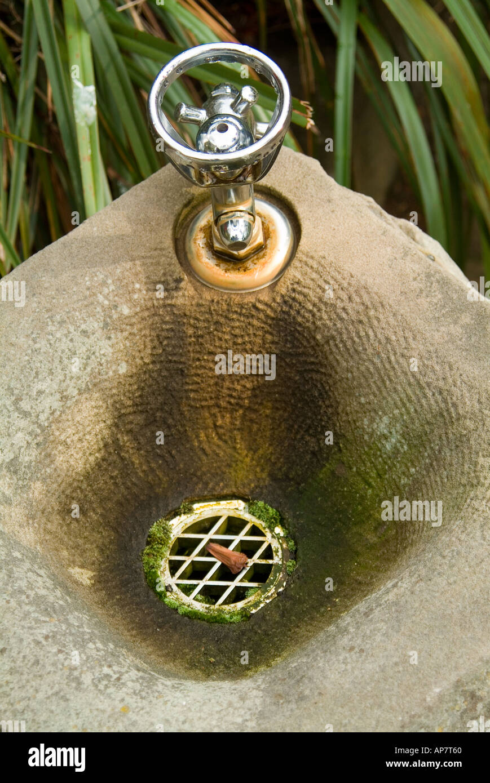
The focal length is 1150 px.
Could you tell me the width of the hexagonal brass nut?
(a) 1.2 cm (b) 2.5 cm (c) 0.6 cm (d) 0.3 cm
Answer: b
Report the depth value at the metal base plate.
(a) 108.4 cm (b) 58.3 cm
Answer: b
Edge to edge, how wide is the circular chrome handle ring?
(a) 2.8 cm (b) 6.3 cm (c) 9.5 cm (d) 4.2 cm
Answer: b
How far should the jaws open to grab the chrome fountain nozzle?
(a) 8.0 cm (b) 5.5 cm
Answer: b
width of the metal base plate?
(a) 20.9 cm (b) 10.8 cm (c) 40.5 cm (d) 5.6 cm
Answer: d
